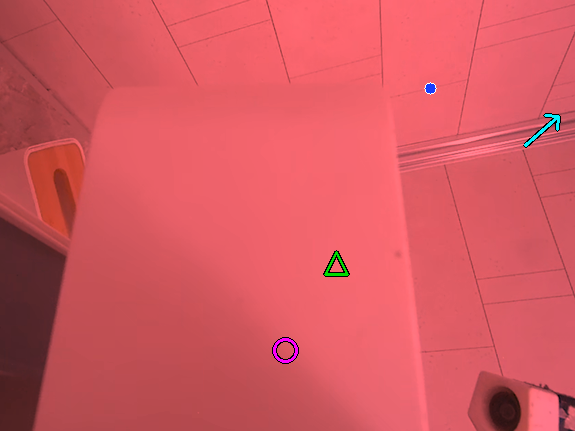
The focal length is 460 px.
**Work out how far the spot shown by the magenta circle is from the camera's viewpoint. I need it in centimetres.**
~6.9 centimetres

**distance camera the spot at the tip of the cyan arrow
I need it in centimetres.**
~84.5 centimetres

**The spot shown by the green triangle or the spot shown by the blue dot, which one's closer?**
the spot shown by the green triangle

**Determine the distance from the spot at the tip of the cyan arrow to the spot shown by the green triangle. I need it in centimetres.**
~89.9 centimetres

